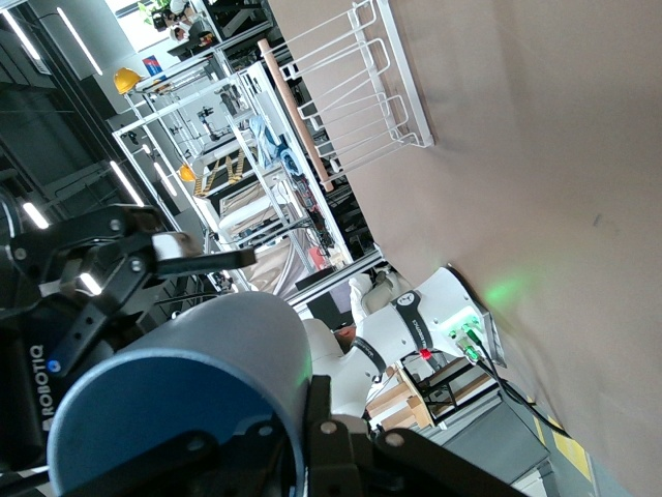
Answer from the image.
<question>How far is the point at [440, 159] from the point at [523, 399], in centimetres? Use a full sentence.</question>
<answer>From the point at [440, 159] to the point at [523, 399] it is 55.0 cm.</answer>
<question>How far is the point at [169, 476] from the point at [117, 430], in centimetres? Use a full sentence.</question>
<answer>From the point at [169, 476] to the point at [117, 430] it is 5.7 cm.</answer>
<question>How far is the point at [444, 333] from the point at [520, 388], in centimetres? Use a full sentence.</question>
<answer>From the point at [444, 333] to the point at [520, 388] it is 21.0 cm.</answer>
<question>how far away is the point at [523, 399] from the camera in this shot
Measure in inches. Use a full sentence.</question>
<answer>Seen from the camera, the point at [523, 399] lies at a depth of 33.4 in.</answer>
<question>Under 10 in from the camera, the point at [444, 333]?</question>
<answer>no</answer>
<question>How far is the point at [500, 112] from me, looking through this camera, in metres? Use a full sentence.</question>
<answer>The distance from the camera to the point at [500, 112] is 0.458 m.</answer>
